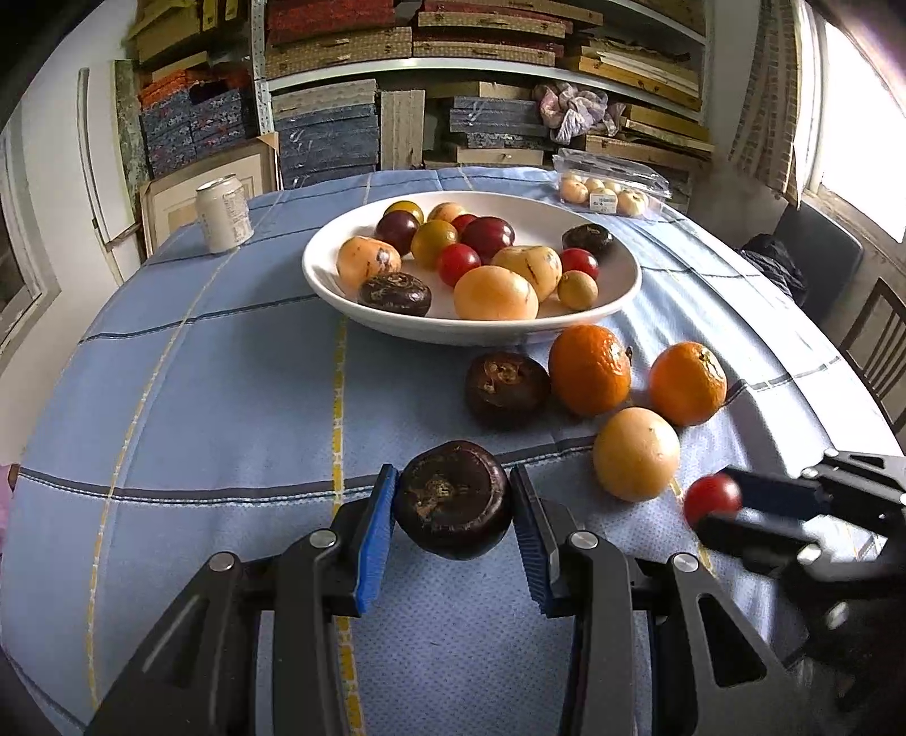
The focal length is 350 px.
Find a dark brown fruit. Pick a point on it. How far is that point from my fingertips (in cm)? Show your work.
Where the fingertips would meet: pixel (454, 476), depth ≈ 13.1 cm
Dark brown fruit: pixel (453, 501), depth ≈ 10.4 cm
Forward = object depth - fingertip depth = 10.4 - 13.1 = -2.7 cm
Right of the fingertips ≈ 0.0 cm
Down from the fingertips ≈ 0.1 cm
Distance = √(forward² + right² + down²) = √((-2.7)² + 0.0² + 0.1²) = 2.7 cm
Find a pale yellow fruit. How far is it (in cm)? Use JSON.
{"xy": [636, 454], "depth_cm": 12.6}
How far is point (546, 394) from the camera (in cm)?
16.4
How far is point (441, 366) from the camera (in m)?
0.20
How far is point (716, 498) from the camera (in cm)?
10.0
